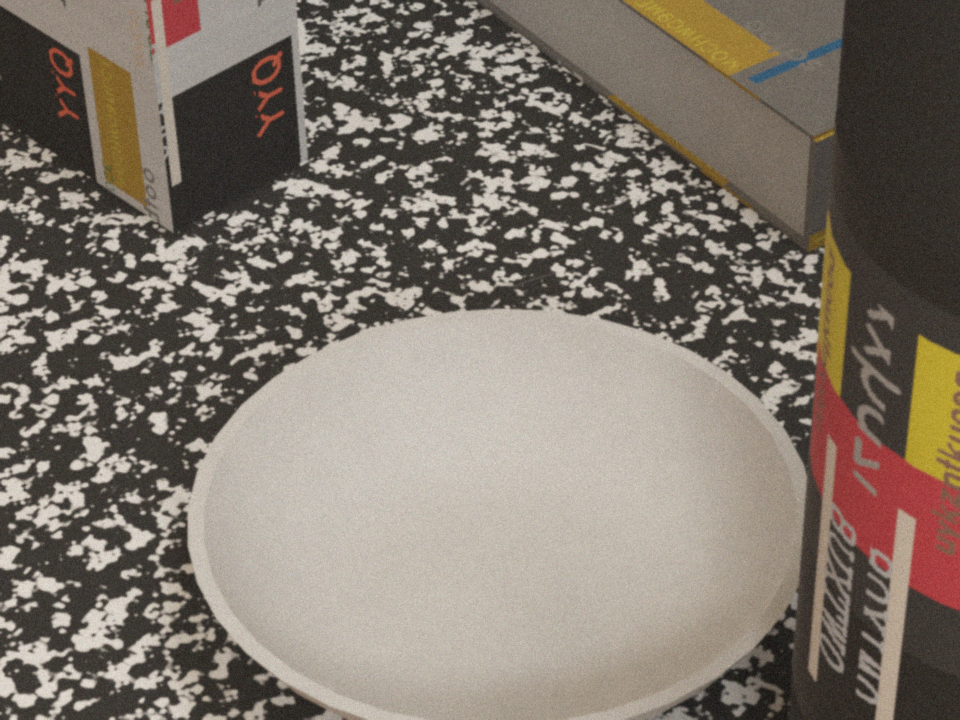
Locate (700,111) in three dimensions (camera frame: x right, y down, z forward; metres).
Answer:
(0.051, -0.057, 0.613)

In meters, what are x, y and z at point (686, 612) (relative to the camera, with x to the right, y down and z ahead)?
(0.039, 0.047, 0.501)

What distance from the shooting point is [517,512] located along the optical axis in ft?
1.725

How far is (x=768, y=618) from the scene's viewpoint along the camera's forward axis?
472 millimetres

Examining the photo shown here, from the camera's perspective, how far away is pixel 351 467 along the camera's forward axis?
0.529 m

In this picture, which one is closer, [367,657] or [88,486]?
[367,657]

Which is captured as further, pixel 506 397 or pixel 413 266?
pixel 413 266

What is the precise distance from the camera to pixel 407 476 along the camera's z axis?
532mm

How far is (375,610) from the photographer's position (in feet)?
1.659

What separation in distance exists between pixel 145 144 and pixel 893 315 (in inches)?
10.56

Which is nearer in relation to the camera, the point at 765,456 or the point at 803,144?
the point at 765,456

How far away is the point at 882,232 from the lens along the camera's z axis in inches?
14.11

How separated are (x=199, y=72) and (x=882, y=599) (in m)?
0.247

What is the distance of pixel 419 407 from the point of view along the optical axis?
1.762 ft

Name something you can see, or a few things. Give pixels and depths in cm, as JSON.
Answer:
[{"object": "bowl", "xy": [499, 521], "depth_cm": 52.4}]

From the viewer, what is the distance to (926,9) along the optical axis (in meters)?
0.332

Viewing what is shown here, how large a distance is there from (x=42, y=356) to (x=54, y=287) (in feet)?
0.078

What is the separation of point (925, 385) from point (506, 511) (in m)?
0.173
